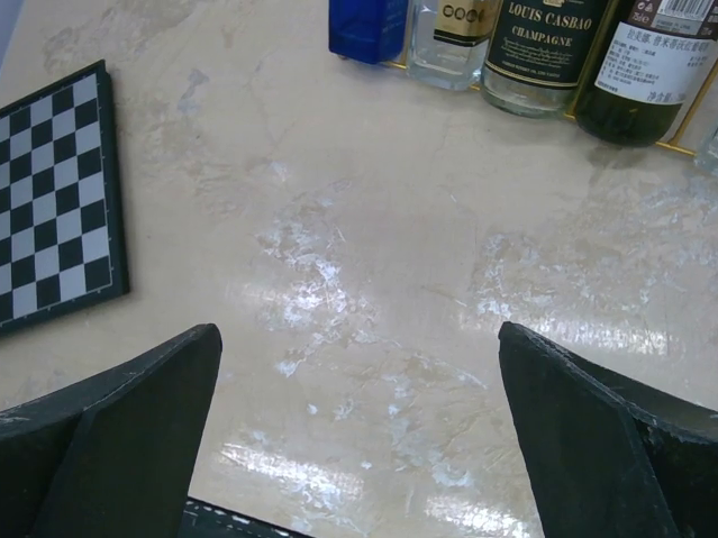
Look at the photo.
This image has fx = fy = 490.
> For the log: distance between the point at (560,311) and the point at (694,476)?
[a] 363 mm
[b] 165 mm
[a]
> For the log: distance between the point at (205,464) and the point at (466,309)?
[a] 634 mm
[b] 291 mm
[b]
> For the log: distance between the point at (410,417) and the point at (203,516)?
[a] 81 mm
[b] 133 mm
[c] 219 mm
[c]
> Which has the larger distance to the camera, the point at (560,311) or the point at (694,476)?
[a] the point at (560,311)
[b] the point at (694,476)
[a]
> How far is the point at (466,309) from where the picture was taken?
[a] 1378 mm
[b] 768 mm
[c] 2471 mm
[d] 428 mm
[d]
